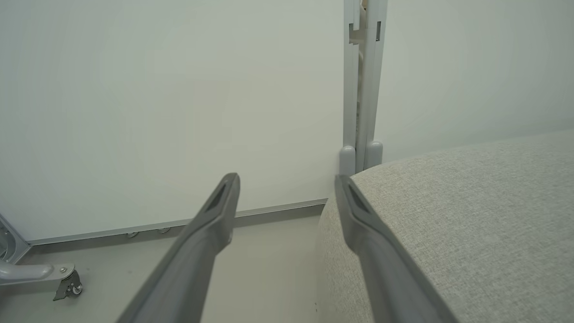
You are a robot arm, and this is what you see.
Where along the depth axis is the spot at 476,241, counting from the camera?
7.5 inches
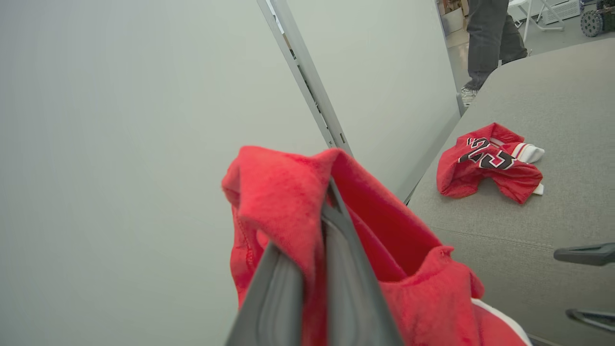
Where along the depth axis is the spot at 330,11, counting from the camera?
27.3 inches
